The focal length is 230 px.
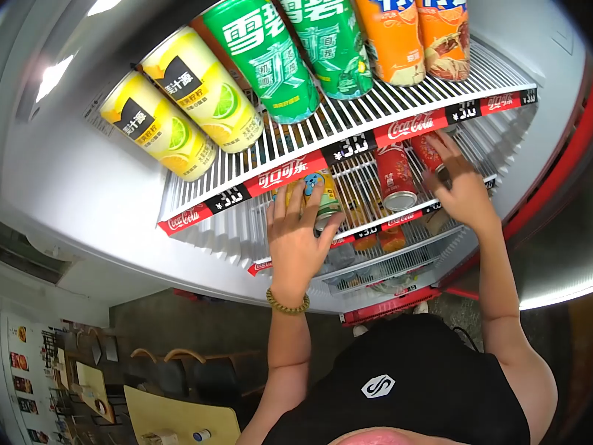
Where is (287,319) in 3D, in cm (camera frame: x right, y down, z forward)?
(-1.3, 15.7, 34.6)

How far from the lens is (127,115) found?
14.5 cm

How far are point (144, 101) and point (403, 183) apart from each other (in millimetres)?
344

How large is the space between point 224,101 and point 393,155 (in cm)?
27.3

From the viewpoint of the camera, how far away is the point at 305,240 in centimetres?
32.4

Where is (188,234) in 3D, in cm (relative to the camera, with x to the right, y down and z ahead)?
(-14.7, 1.6, 28.6)

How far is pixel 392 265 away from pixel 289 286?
0.767 meters

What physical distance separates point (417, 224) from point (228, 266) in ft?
1.596

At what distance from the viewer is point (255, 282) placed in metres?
0.423

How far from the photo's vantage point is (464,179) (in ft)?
0.895

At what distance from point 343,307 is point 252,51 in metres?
1.209

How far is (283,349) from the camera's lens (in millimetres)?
365

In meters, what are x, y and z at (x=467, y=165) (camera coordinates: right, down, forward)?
(0.268, -0.089, 0.274)

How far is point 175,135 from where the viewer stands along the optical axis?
190mm

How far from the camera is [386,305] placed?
1.102m

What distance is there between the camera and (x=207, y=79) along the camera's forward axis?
15.5 centimetres

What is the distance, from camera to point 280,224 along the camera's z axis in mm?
341

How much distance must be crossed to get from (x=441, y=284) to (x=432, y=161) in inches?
37.08
